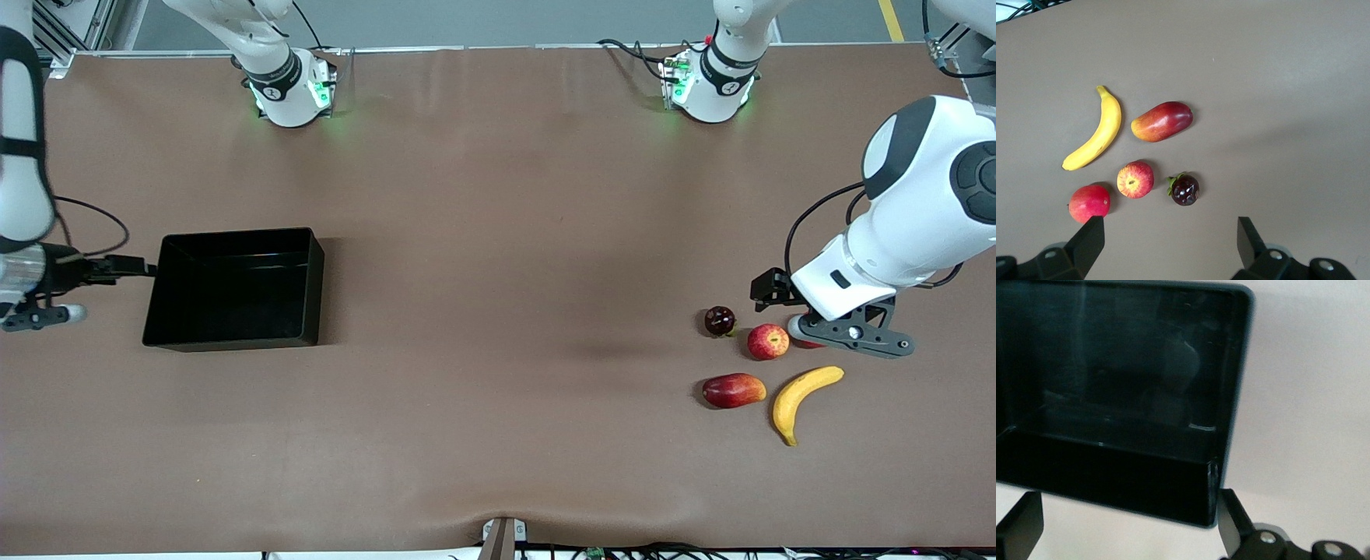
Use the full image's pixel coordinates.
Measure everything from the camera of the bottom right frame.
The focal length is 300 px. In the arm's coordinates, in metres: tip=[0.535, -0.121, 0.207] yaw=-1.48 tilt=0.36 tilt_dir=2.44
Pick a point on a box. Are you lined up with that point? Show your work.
Box: pixel (1095, 393)
Going straight down, the gripper lands at: (1185, 373)
Gap right in the image ≈ -0.119 m
Gap up in the image ≈ -0.036 m
Image right, in the arm's axes = (cos(yaw), sin(yaw)) = (cos(-1.48), sin(-1.48)) = (0.091, -0.996)
Image up, in the arm's axes = (-sin(yaw), cos(yaw)) = (0.996, 0.091)
Move = gap right × image right + gap up × image up = -0.119 × (0.091, -0.996) + (-0.036) × (0.996, 0.091) = (-0.047, 0.115) m
Goal = tip + move = (0.535, -0.121) + (-0.047, 0.115) = (0.488, -0.006) m
Length of the move = √((-0.047)² + 0.115²) = 0.124 m
Lined up (within 0.02 m)? 0.124 ≥ 0.02, so no
